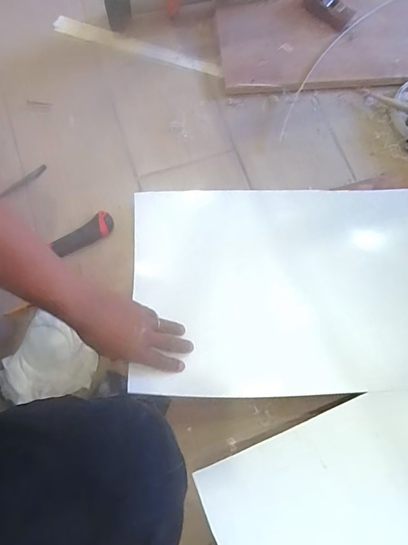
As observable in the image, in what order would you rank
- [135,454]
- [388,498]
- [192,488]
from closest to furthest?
[135,454]
[388,498]
[192,488]

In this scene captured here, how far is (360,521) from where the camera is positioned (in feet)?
1.541

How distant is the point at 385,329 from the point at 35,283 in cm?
52.3

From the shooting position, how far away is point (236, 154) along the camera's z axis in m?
0.726

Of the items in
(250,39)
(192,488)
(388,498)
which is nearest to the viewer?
(388,498)

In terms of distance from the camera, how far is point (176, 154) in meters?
0.719

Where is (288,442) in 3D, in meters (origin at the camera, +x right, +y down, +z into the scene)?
(0.116, 0.231, 0.523)

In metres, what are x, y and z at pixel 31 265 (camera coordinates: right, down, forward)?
(-0.169, -0.008, 0.369)

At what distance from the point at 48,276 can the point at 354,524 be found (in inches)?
18.27

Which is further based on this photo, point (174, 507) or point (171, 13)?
point (171, 13)

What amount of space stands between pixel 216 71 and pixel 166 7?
17.4 centimetres

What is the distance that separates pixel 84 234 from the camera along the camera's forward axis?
66.4 centimetres

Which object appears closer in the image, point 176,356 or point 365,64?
point 176,356

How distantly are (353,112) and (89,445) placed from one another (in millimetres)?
764

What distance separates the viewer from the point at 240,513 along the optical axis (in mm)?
473

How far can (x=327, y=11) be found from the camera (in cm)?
76.6

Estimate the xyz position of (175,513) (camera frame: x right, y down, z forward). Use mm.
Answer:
(-22, 182, 292)

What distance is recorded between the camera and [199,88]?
740 millimetres

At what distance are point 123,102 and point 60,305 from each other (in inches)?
18.34

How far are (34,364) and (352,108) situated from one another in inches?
30.19

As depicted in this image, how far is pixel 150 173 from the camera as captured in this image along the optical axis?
0.706 metres

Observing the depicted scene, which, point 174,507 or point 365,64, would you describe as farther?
point 365,64

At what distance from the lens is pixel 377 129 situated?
741mm
